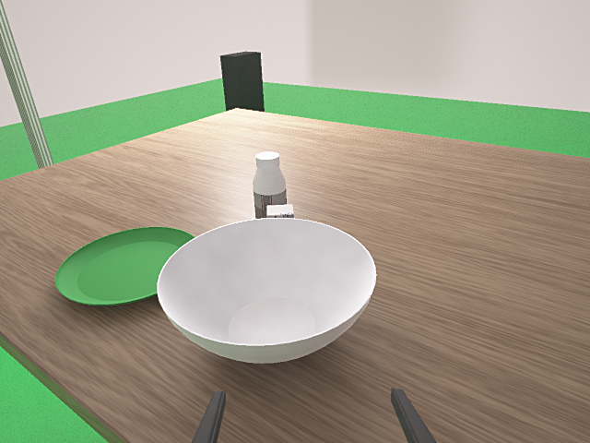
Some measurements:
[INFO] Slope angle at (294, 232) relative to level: 66 deg
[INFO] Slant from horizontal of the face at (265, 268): 46 deg
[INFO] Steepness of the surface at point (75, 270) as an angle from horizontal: 21 deg
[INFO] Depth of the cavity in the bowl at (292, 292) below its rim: 6.9 cm
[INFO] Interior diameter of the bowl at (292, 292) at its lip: 19.0 cm
